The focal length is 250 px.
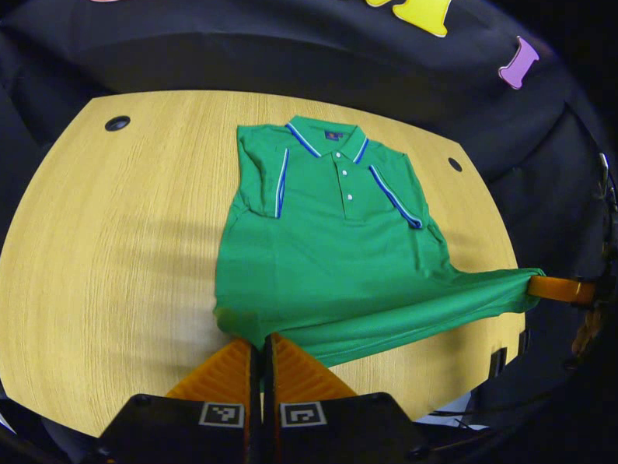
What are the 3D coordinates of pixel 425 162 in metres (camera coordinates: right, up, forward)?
(0.292, 0.190, 0.542)

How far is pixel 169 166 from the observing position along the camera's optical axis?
1.101 feet

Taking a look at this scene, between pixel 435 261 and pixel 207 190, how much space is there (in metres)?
0.384

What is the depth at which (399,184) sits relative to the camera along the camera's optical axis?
1.490 ft

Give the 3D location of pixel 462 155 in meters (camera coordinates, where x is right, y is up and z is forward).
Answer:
(0.506, 0.275, 0.657)

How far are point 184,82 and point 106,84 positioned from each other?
0.662 ft

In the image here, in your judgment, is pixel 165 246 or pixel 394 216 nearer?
pixel 165 246

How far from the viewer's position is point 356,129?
0.494 meters

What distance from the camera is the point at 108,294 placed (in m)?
0.214

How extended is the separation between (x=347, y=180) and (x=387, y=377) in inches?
13.90

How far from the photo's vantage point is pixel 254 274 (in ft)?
0.949

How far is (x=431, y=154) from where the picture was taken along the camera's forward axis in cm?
57.8

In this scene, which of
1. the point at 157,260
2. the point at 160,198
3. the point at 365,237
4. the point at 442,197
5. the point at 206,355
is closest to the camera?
the point at 206,355

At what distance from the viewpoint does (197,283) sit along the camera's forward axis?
0.263 m

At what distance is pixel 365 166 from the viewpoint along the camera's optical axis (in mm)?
455

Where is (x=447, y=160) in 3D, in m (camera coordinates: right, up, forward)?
(0.396, 0.222, 0.595)

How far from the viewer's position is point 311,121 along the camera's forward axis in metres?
0.472

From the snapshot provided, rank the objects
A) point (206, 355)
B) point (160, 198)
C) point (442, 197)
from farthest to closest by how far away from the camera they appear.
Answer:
point (442, 197)
point (160, 198)
point (206, 355)

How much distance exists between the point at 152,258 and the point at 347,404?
28.2cm

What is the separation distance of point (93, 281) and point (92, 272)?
0.048ft

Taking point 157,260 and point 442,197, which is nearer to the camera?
point 157,260

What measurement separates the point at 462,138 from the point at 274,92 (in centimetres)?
62.2

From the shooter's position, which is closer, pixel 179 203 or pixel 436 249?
pixel 179 203
